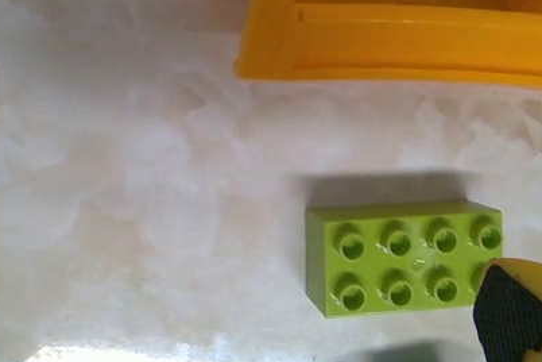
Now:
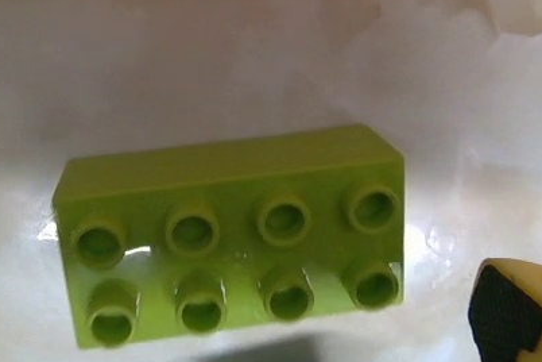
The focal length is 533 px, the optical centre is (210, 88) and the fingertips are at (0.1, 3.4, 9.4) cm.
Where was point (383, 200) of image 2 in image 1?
[494, 235]
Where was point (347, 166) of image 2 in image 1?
[475, 214]
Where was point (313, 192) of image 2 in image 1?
[458, 226]
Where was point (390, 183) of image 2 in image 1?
[497, 225]
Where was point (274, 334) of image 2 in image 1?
[413, 337]
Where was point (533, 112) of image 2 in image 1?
out of view
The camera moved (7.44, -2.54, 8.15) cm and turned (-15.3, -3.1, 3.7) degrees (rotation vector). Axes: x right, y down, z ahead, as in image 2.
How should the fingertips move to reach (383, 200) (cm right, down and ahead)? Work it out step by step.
Same point in image 1: (494, 235)
Lens distortion: small
With the camera's turn undone = (494, 235) rotated by (15.3, 3.1, -3.7) degrees = (527, 72)
Parallax in x = 527 - 383 = 144 px
Pixels from centre = 527 - 210 = 317 px
Depth = (focal length · move right - pixels from centre · move ahead) / parallax = (533 · 7.44 - 317 · 8.15) / 144 = (3965.52 - 2583.55) / 144 = 1381.97 / 144 = 9.6 cm
Right of the camera = (x - centre x) · depth / focal length = (383 - 210) · 9.6 / 533 = 3.1 cm
Down from the camera = (y - centre y) · depth / focal length = (200 - 88) · 9.6 / 533 = 2.0 cm
From the fingertips = (right, down, depth) - fingertips = (3.1, 2.0, 9.6) - (0.1, 3.4, 9.4) = (3.0, -1.4, 0.2) cm
Would the fingertips close on that exact spot? maybe
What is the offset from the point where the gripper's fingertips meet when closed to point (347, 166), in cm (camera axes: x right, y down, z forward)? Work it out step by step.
Same point in image 1: (475, 214)
Lens distortion: small
With the camera's turn undone = (475, 214) rotated by (15.3, 3.1, -3.7) degrees = (509, 53)
Parallax in x = 509 - 347 = 162 px
Pixels from centre = 509 - 210 = 299 px
Depth = (focal length · move right - pixels from centre · move ahead) / parallax = (533 · 7.44 - 299 · 8.15) / 162 = (3965.52 - 2436.85) / 162 = 1528.67 / 162 = 9.4 cm
Right of the camera = (x - centre x) · depth / focal length = (347 - 210) · 9.4 / 533 = 2.4 cm
Down from the camera = (y - centre y) · depth / focal length = (166 - 88) · 9.4 / 533 = 1.4 cm
From the fingertips = (right, down, depth) - fingertips = (2.4, 1.4, 9.4) - (0.1, 3.4, 9.4) = (2.3, -2.0, 0.0) cm
Would the fingertips close on that exact spot? no
